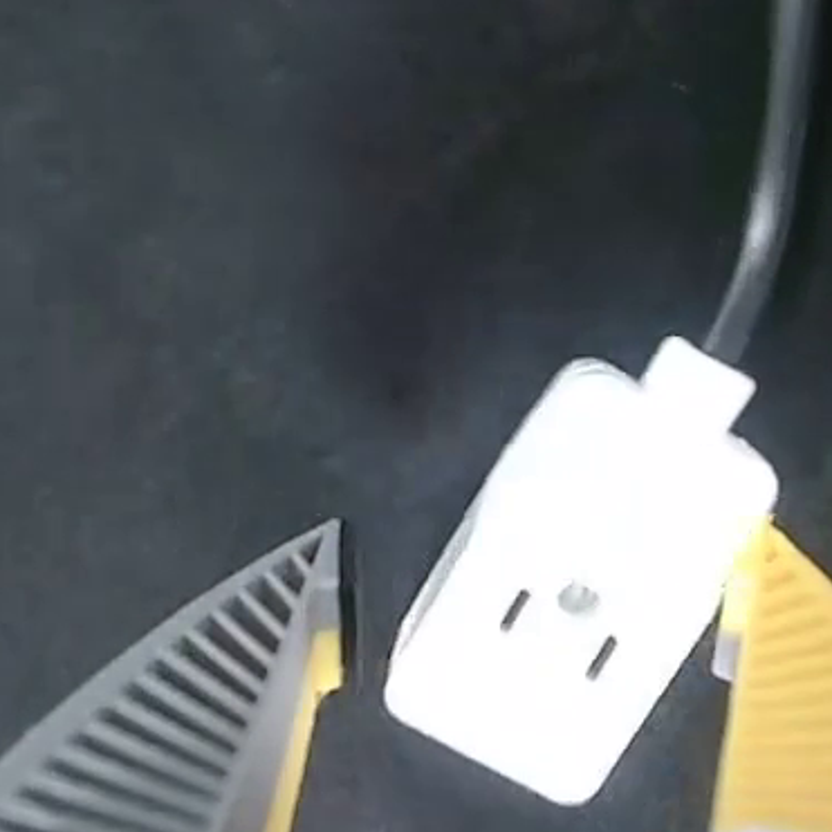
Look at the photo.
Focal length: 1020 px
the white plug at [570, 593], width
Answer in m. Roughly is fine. 0.03
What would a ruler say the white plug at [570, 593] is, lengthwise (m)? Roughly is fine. 0.05
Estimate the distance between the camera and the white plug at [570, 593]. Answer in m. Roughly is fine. 0.12
